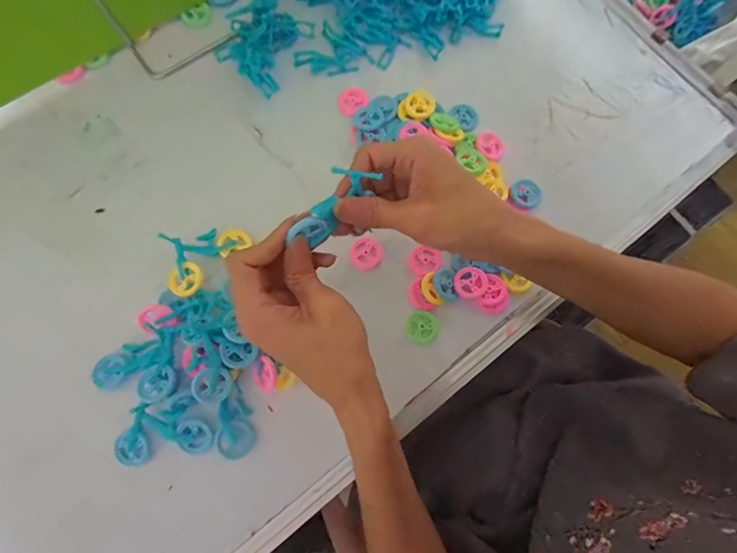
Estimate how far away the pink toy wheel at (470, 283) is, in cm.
34.5
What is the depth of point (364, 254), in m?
0.35
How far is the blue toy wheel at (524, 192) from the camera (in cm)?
36.9
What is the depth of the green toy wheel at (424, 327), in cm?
34.4
